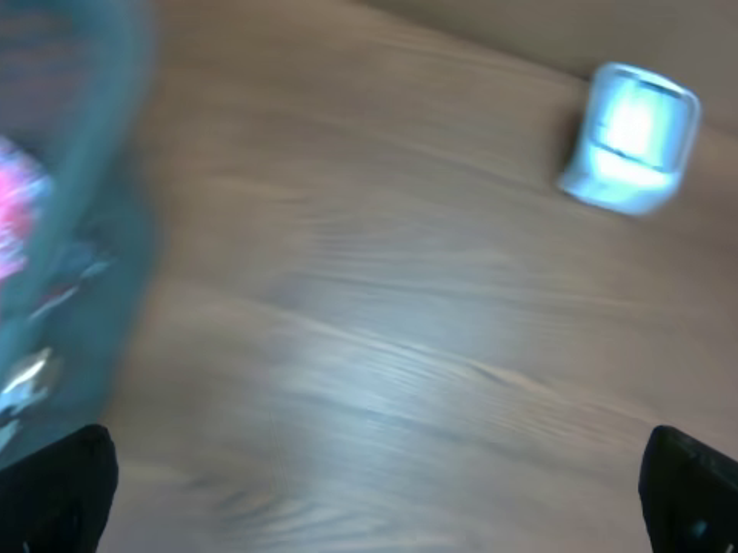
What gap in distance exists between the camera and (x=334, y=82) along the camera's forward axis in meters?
0.56

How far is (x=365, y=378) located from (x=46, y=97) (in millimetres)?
424

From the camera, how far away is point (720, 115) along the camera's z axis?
2.033 feet

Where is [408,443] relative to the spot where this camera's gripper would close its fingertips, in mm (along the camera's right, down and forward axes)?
(38, 124, 378)

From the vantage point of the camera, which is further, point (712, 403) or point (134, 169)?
point (712, 403)

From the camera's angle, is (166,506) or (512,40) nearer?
(166,506)

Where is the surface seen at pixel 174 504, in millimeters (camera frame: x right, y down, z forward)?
(-168, 197, 427)

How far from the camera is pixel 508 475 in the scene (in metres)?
0.48

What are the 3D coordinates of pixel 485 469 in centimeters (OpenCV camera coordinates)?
(11.2, 18.6, 47.9)

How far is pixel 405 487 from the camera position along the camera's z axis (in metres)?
0.46

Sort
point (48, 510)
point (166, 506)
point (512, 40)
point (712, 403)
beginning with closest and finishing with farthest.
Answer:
point (48, 510), point (166, 506), point (712, 403), point (512, 40)

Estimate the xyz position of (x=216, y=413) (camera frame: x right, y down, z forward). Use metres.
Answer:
(-0.139, 0.125, 0.451)

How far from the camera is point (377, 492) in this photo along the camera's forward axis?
1.502ft

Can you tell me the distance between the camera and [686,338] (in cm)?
55.1

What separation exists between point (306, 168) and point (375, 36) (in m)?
0.19

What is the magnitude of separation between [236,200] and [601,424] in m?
0.44

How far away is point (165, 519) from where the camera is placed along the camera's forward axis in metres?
0.42

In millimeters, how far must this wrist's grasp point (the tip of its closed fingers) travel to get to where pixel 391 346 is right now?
401

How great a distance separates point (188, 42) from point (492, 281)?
0.42 metres

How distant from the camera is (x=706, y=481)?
0.07 m

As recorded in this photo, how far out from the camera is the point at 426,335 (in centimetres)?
50.2

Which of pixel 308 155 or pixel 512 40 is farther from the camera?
pixel 512 40

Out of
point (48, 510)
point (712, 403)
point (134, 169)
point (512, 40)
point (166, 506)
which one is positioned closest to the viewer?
point (48, 510)

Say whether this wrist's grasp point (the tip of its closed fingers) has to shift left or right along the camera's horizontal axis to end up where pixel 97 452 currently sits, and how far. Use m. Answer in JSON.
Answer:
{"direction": "left", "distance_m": 0.048}

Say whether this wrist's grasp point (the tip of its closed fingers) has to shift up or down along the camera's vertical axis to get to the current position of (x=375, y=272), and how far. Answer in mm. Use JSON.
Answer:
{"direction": "up", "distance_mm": 38}

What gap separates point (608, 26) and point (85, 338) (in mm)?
617

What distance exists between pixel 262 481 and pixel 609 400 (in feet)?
1.18
